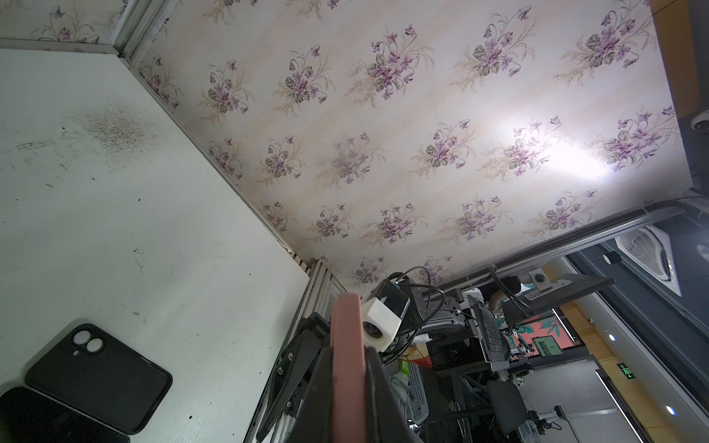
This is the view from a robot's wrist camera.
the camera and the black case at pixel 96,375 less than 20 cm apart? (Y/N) N
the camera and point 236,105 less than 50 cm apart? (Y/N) N
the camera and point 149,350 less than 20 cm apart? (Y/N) N
